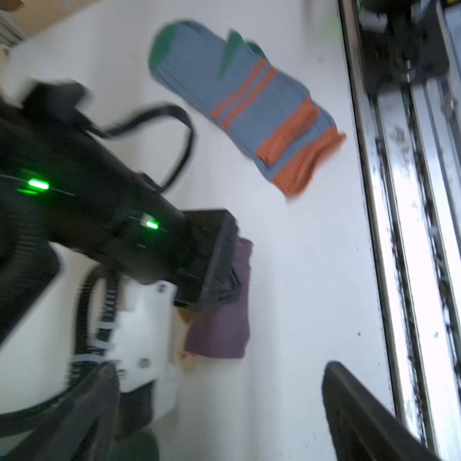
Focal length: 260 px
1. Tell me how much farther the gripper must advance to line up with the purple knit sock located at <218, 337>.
11.3 centimeters.
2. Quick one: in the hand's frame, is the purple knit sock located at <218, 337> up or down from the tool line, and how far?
Down: 10.5 centimeters.
